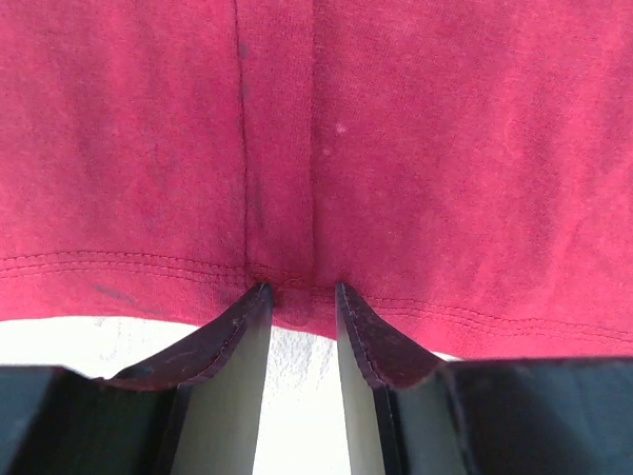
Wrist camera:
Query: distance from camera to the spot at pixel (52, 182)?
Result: Around 125 millimeters.
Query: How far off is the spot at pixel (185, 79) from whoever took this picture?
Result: Around 109 millimeters.
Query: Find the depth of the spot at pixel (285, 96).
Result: Around 111 millimeters.
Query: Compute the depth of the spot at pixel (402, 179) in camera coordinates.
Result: Around 125 millimeters.
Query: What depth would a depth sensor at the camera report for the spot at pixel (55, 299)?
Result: Around 147 millimeters.
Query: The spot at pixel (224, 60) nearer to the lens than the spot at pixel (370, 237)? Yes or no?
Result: Yes.
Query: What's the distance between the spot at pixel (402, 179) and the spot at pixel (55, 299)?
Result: Around 128 millimeters.
